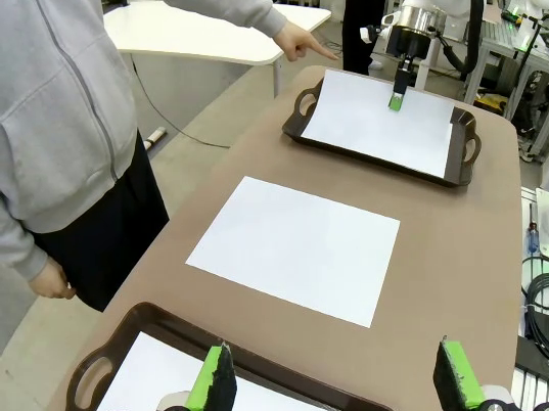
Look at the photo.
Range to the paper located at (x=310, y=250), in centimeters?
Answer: About 57.8 centimeters.
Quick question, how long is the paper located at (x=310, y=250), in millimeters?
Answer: 293 millimeters, roughly.
